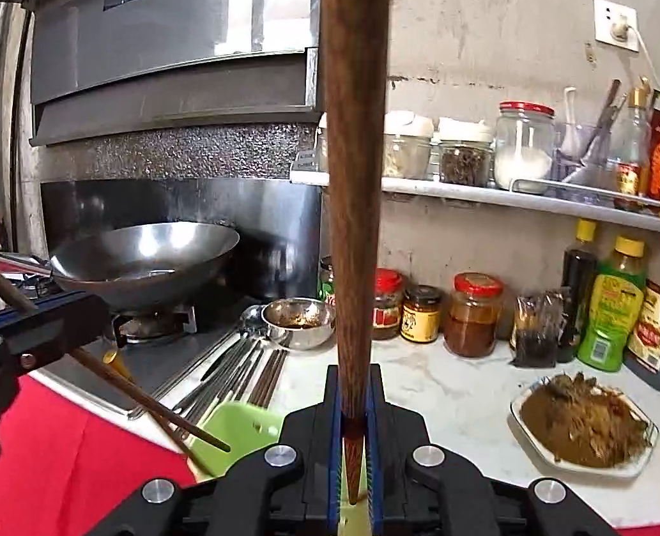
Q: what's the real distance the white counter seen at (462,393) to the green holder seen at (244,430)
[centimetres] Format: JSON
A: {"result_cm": 35.7}
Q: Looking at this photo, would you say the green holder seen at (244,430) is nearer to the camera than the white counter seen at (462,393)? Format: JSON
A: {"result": true}
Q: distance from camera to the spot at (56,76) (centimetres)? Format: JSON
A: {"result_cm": 77.2}
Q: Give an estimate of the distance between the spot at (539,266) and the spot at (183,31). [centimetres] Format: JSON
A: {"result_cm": 81.2}
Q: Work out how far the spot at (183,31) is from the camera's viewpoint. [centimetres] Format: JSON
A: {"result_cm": 64.0}
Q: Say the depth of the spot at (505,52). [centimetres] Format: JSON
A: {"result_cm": 54.3}
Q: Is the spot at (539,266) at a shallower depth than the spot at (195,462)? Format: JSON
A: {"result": false}
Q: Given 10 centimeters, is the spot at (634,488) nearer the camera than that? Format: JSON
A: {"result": false}
